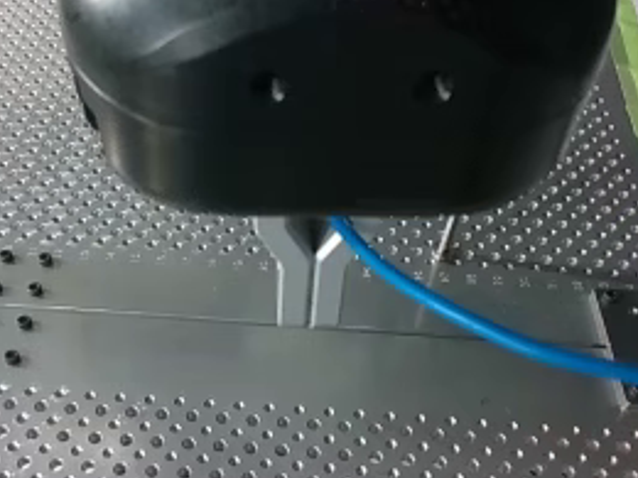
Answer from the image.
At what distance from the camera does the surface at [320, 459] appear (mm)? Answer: The surface at [320, 459] is at a depth of 468 mm.
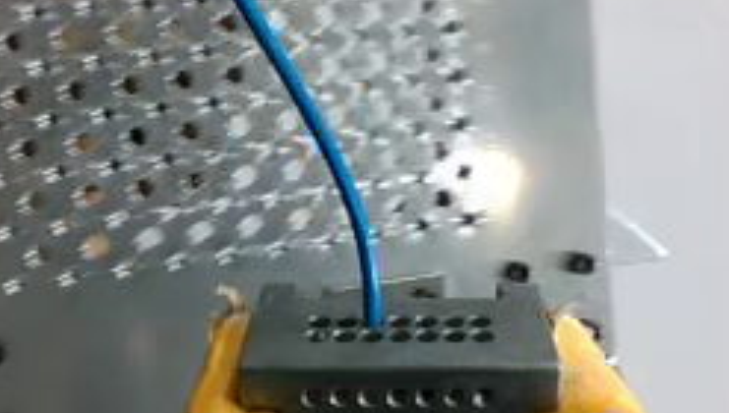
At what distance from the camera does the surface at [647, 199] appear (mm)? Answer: The surface at [647, 199] is at a depth of 400 mm.
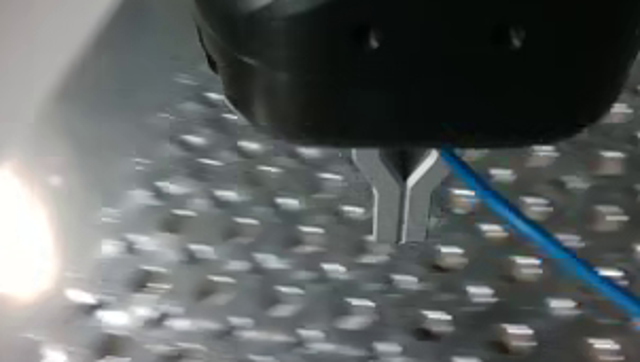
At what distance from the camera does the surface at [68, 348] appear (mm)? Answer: The surface at [68, 348] is at a depth of 175 mm.
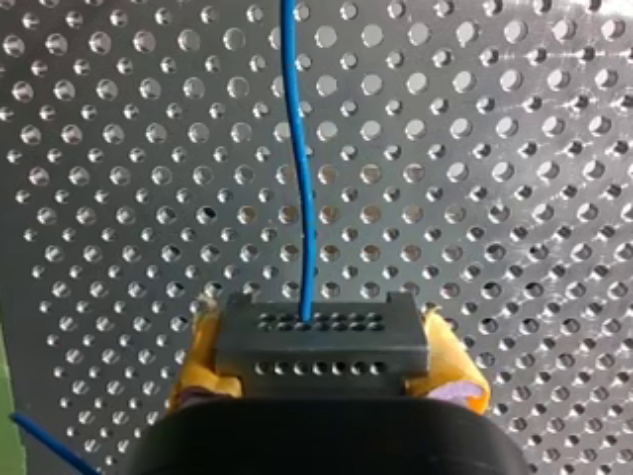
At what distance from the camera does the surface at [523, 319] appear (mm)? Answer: The surface at [523, 319] is at a depth of 302 mm.
